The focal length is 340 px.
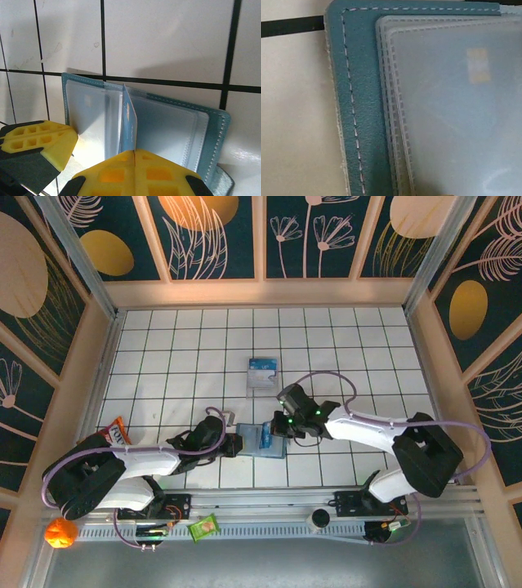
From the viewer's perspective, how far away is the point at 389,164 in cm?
9.1

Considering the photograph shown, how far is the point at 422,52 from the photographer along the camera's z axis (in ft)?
0.31

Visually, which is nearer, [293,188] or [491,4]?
[293,188]

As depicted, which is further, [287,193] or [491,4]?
[491,4]

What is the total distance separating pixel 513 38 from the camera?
109 millimetres

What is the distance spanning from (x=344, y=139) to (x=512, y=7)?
0.07 meters

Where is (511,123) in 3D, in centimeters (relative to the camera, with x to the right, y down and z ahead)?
(3.9, 0.8, 10.6)

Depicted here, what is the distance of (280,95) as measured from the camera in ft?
0.29

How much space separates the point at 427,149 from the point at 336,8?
0.145 ft

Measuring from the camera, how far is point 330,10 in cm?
8.9

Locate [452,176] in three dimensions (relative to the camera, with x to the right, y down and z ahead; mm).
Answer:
(18, 23, 96)

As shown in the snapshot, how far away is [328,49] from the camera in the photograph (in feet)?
0.29

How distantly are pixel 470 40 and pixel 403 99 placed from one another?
0.098ft

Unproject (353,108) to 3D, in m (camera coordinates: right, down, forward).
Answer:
(-0.009, 0.003, 0.088)

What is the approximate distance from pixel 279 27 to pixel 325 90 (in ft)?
0.06

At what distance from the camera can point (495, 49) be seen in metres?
0.11

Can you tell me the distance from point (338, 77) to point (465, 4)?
4.6 centimetres

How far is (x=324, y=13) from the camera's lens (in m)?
0.09

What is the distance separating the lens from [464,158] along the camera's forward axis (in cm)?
9.8
